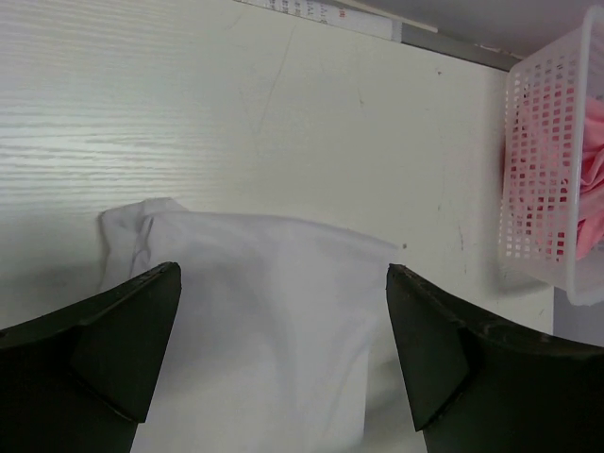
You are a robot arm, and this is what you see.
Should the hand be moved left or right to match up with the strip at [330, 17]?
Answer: Right
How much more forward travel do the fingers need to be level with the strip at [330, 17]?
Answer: 28.4 cm
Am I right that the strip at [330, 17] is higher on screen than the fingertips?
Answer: Yes
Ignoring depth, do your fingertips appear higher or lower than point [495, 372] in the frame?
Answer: Higher
